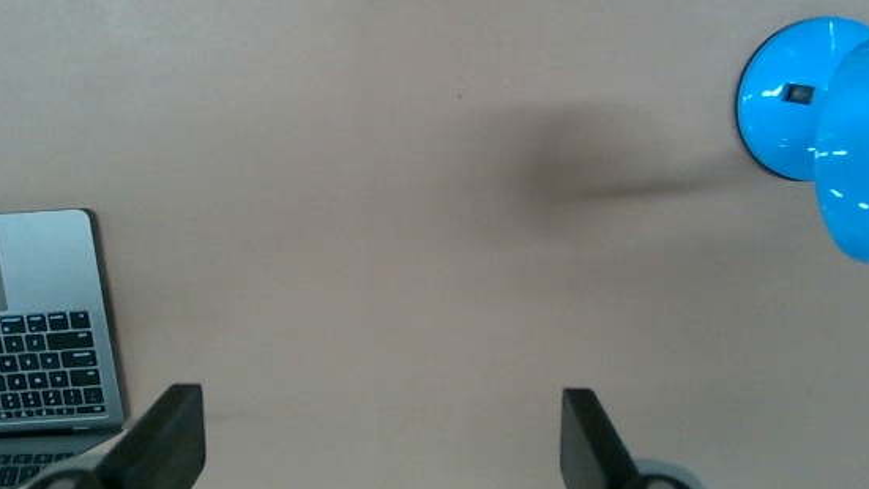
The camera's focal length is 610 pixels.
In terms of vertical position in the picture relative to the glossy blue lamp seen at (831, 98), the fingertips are further down.
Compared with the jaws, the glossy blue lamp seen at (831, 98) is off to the right.
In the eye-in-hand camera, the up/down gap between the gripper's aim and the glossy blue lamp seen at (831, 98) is 8.3 cm up.
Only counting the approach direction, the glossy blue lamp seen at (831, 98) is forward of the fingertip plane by 14.3 cm.
